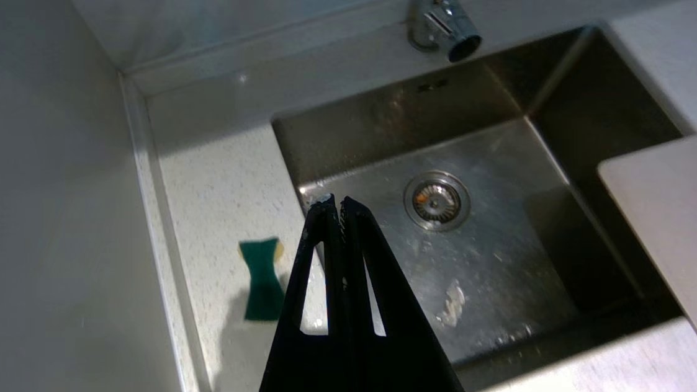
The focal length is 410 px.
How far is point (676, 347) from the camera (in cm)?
41.0
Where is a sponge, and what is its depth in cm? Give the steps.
Position in the image: (260, 252)
Edges: (260, 240), (266, 321)
Size in the image = √((266 − 260)² + (321 − 240)²) = 81 px
True size ≈ 9.5 cm
Distance from the camera = focal length × true size / size in the image = 410 × 9.5 / 81 = 48.1 cm
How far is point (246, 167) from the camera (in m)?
0.536
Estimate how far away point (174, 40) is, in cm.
55.4
